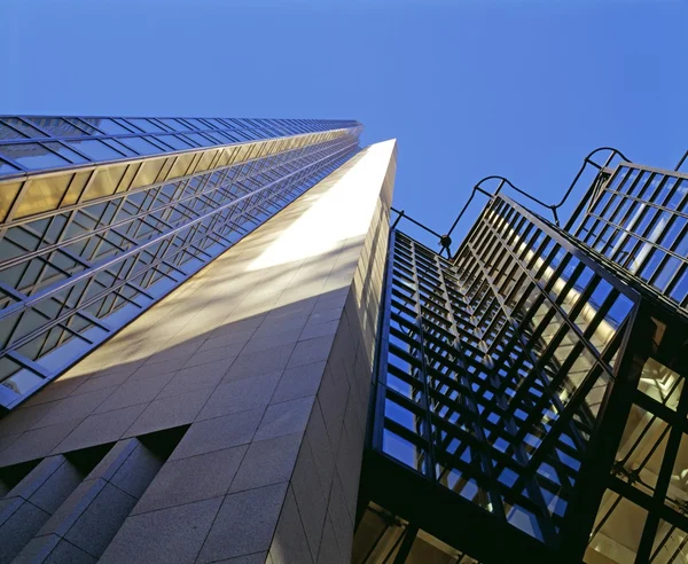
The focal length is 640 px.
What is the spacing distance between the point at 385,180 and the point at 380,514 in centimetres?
4346

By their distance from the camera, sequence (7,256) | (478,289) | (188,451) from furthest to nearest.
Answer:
(478,289) > (7,256) > (188,451)

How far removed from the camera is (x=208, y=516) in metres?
9.34

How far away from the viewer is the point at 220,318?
1894 centimetres

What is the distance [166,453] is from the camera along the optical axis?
1236cm

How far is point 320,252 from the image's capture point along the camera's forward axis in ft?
76.2

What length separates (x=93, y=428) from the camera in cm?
1374

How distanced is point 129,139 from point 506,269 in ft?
60.1

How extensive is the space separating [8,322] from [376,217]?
62.4 ft

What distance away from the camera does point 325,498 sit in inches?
423

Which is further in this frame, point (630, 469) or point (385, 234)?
point (385, 234)

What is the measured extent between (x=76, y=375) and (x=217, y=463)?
345 inches

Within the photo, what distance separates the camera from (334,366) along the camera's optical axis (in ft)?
44.1

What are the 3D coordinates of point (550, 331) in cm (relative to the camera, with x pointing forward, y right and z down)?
(1969, 634, 153)

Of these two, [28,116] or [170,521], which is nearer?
[170,521]

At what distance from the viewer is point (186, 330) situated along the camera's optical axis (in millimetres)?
19047

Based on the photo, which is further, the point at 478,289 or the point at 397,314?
the point at 478,289

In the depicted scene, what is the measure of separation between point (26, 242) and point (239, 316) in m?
6.02

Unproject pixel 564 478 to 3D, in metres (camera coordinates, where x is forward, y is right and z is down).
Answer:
(14.45, 4.96, 4.42)

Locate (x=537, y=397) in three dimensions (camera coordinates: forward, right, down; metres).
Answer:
(18.83, 5.66, 3.38)

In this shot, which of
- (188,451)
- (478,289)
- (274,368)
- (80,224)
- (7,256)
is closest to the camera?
(188,451)

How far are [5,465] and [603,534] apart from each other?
1284 centimetres

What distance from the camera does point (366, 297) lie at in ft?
67.4
